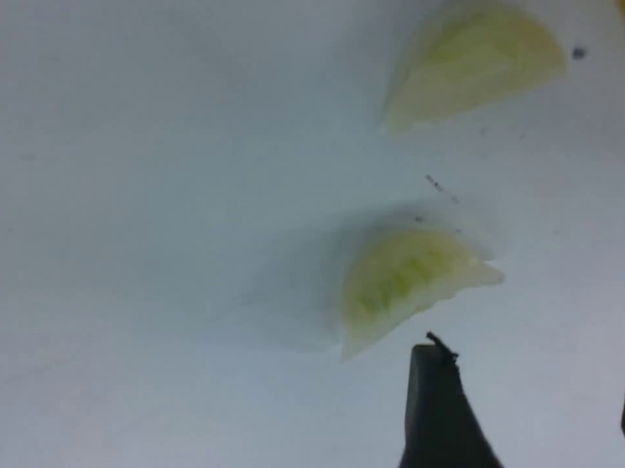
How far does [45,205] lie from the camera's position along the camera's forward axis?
7.75 inches

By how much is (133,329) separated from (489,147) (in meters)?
0.14

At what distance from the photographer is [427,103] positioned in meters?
0.20

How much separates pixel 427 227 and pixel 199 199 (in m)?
0.08

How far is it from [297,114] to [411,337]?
0.294ft

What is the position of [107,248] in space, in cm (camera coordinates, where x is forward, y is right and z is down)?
(20.1, -7.0, 0.5)

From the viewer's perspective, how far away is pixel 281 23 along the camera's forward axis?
0.19m

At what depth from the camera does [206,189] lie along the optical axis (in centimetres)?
20.0

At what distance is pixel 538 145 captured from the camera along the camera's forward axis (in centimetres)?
20.6

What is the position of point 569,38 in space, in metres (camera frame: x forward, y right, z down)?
(0.200, 0.087, -0.066)

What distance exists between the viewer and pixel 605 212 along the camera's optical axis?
21.1cm

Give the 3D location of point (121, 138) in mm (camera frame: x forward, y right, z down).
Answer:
(195, -63, -32)

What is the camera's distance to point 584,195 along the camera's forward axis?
210mm

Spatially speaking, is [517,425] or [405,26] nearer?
[405,26]

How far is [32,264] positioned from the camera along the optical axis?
200mm

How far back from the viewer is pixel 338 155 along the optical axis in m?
0.20

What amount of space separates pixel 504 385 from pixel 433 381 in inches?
5.35

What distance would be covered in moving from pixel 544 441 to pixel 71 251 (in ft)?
0.62

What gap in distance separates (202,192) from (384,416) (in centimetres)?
10.6
